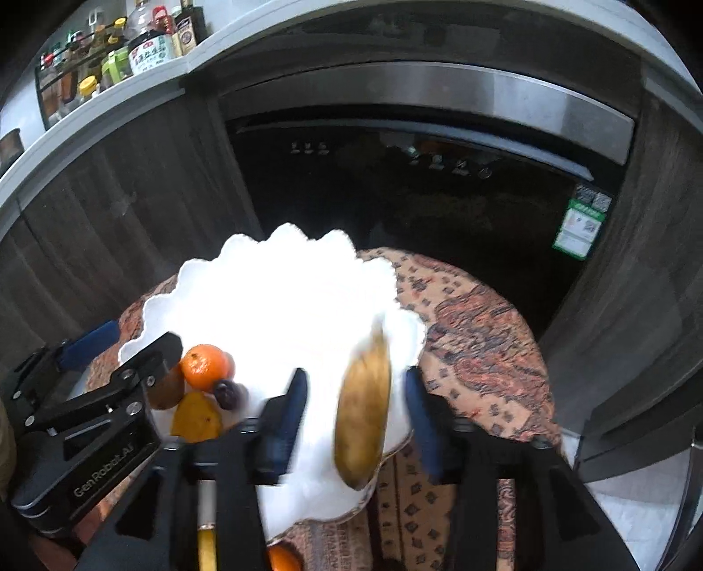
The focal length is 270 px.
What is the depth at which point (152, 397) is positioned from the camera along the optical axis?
0.594ft

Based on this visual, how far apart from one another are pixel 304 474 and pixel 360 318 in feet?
0.447

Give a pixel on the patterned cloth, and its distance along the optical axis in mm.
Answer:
[475, 346], 233 mm

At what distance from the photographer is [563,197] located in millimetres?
200

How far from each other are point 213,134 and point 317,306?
1.440 ft

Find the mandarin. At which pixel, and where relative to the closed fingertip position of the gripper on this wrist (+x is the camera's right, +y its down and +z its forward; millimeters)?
[204,366], offset (-136, 21, 81)

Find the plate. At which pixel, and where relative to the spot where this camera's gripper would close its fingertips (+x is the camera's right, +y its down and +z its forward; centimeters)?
[273, 289], offset (-8.7, -4.9, 14.7)

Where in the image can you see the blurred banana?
(364, 417)

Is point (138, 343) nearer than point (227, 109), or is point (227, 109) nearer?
point (138, 343)

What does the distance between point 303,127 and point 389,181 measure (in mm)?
148

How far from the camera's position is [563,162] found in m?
0.177

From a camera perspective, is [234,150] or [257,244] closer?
[257,244]

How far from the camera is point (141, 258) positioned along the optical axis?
389 mm

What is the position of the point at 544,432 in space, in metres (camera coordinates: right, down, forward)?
(0.161, 0.111, 0.169)

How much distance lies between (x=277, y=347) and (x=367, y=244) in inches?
9.70

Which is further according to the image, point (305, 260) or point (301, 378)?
point (305, 260)

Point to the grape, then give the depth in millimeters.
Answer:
[226,393], 189 millimeters

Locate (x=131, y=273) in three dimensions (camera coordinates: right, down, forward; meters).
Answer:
(-0.418, -0.054, 0.377)

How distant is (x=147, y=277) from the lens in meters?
0.413

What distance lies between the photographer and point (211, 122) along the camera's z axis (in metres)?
0.389

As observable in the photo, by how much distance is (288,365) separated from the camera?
0.788 ft

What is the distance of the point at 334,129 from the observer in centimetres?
30.0
